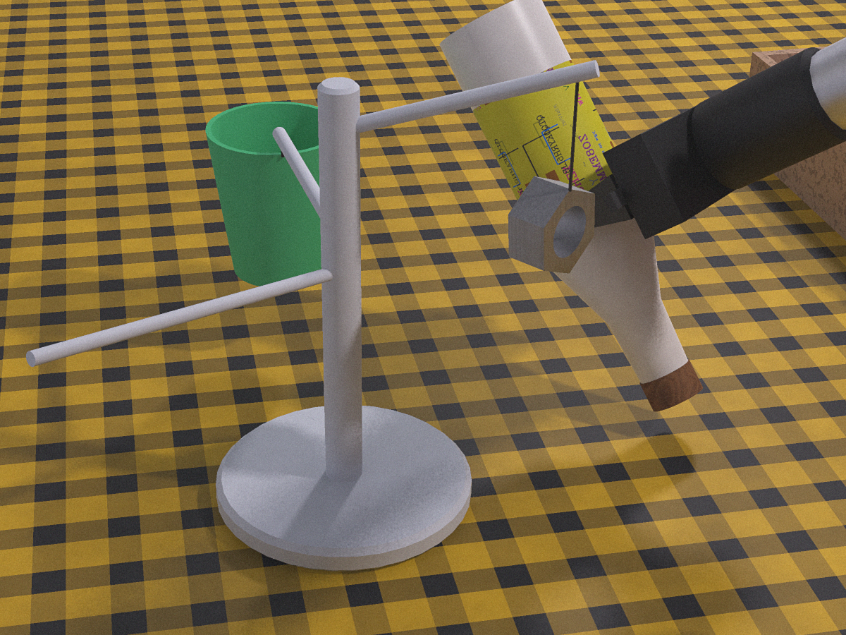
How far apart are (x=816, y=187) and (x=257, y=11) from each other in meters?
0.611

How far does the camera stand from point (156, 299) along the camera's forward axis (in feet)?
3.138

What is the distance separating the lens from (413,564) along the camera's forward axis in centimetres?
73.2

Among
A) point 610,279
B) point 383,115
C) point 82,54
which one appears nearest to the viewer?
point 383,115

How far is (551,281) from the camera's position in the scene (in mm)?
984

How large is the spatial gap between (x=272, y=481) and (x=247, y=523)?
0.117 ft

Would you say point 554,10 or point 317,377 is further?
point 554,10

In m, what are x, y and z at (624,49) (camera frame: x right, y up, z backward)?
(0.183, 0.243, -1.371)

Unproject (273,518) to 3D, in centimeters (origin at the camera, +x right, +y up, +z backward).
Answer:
(-7.3, -9.9, -73.9)

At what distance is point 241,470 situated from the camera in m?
0.773

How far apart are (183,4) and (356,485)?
0.826m

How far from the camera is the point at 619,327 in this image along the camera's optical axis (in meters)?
0.814

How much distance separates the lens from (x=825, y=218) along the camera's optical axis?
106.7 cm

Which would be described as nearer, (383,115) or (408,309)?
(383,115)

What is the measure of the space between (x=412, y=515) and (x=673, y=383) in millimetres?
168

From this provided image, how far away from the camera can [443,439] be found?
2.627ft

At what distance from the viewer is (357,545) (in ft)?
2.369
